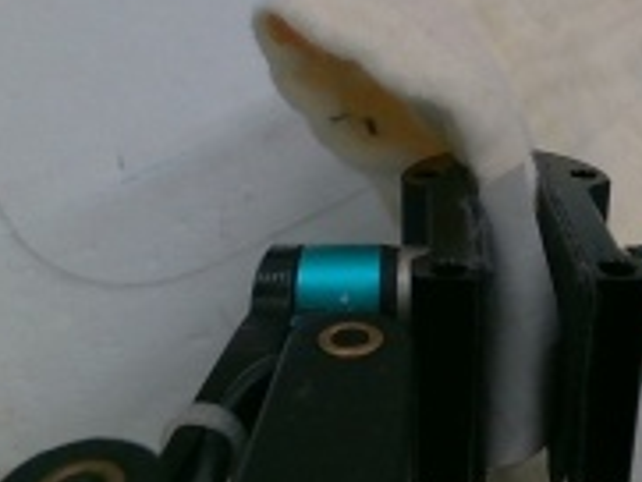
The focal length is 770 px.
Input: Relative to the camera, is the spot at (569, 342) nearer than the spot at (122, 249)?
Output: yes
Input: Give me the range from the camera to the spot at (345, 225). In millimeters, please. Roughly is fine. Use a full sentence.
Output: Measured from the camera, the spot at (345, 225) is 146 millimetres away.
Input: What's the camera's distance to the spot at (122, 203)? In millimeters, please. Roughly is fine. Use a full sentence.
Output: The spot at (122, 203) appears at a camera distance of 149 millimetres.
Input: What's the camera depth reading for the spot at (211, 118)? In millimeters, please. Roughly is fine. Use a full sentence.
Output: The camera depth at the spot at (211, 118) is 158 millimetres.
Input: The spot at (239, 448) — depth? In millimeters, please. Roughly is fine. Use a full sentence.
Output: Along the camera's viewing axis, the spot at (239, 448) is 69 millimetres out.
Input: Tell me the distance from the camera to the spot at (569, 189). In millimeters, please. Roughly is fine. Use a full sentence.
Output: Relative to the camera, the spot at (569, 189) sits at a depth of 87 millimetres.
